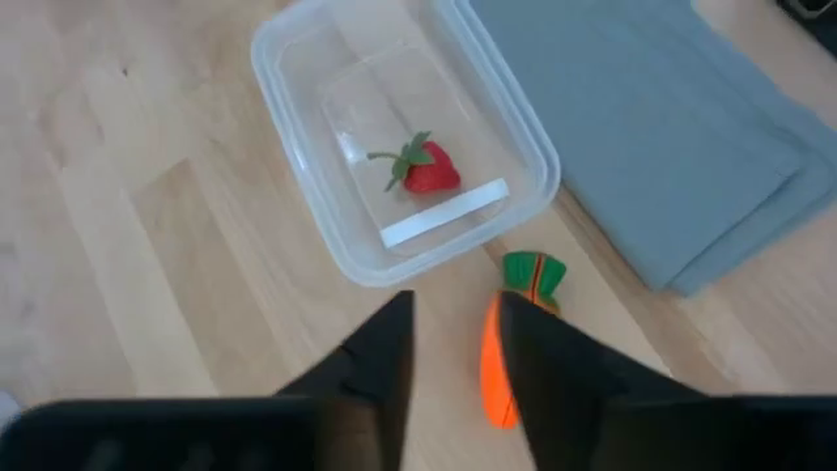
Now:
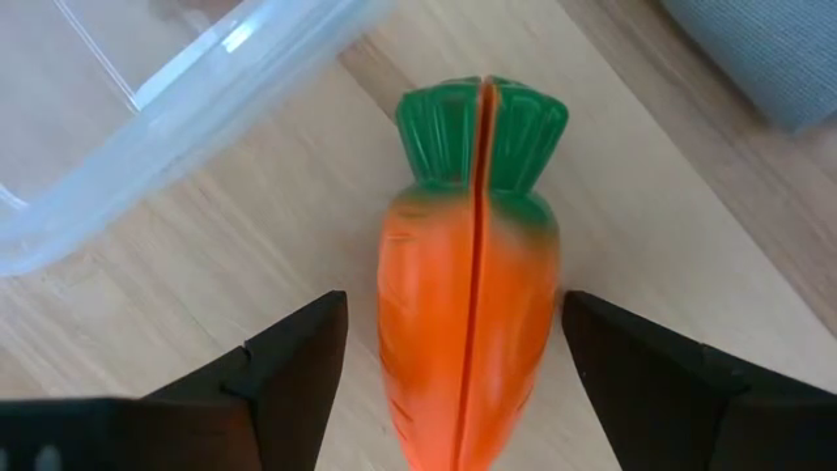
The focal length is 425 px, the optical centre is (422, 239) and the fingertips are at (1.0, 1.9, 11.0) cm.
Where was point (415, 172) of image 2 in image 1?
[509, 286]
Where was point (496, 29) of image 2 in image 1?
[545, 238]
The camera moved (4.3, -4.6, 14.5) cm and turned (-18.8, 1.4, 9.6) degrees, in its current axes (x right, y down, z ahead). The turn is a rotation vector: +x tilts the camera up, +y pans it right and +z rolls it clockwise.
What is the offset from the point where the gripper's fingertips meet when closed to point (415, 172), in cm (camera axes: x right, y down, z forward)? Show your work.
Same point in image 1: (509, 286)
Lens distortion: small
Without the rotation = (509, 286) rotated by (18.8, -1.4, -9.6) degrees = (495, 131)
Disparity in x = 495 - 415 = 80 px
Pixels from centre = 495 - 422 = 73 px
Depth = (focal length × move right - pixels from centre × move ahead) / disparity = (425 × 4.3 - 73 × 14.5) / 80 = (1827.5 - 1058.5) / 80 = 769 / 80 = 9.6 cm
Right of the camera = (x - centre x) × depth / focal length = (415 - 422) × 9.6 / 425 = -0.2 cm
Down from the camera = (y - centre y) × depth / focal length = (172 - 239) × 9.6 / 425 = -1.5 cm
From the fingertips = (right, down, depth) - fingertips = (-0.2, -1.5, 9.6) - (1.0, 1.9, 11.0) = (-1.2, -3.4, -1.4) cm
Would the fingertips close on that exact spot? no
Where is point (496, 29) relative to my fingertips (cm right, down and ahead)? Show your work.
Same point in image 1: (545, 238)
Lens distortion: too large to triangulate
Estimated depth ≈ 10.4 cm
Right of the camera = (x - centre x) × depth / focal length = (496 - 422) × 10.4 / 425 = 1.8 cm
Down from the camera = (y - centre y) × depth / focal length = (29 - 239) × 10.4 / 425 = -5.1 cm
From the fingertips = (right, down, depth) - fingertips = (1.8, -5.1, 10.4) - (1.0, 1.9, 11.0) = (0.8, -7.0, -0.6) cm
Would the fingertips close on that exact spot? no
